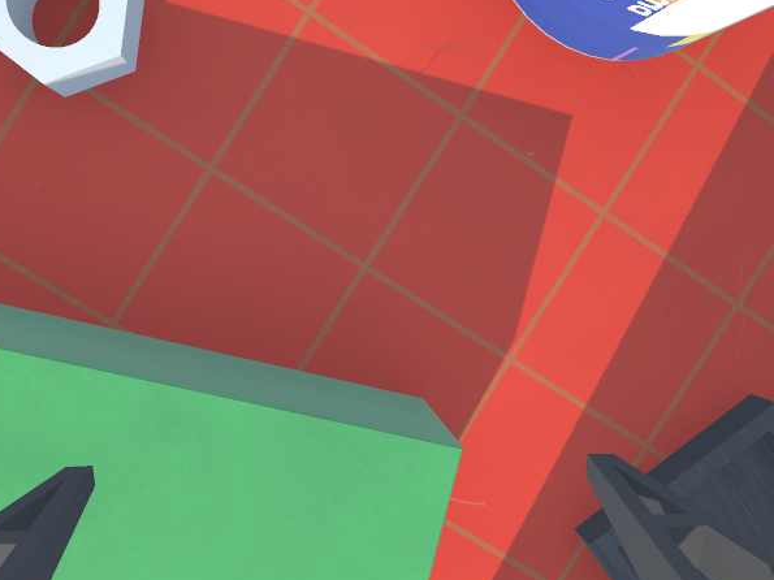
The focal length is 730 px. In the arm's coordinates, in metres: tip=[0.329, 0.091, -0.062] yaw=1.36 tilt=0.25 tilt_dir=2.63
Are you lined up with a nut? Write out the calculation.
Nut: at (76, 61)
Spot straight below the gripper: (334, 436)
Gap right in the image ≈ -0.055 m
Gap up in the image ≈ 0.081 m
Image right, in the arm's axes = (cos(yaw), sin(yaw)) = (cos(1.36), sin(1.36)) = (0.209, 0.978)
Image up, in the arm's axes = (-sin(yaw), cos(yaw)) = (-0.978, 0.209)
Move = gap right × image right + gap up × image up = -0.055 × (0.209, 0.978) + 0.081 × (-0.978, 0.209) = (-0.091, -0.037) m
Goal = tip + move = (0.329, 0.091) + (-0.091, -0.037) = (0.238, 0.054) m
Length of the move = √((-0.091)² + (-0.037)²) = 0.098 m
Lined up (within 0.02 m)? 0.098 ≥ 0.02, so no
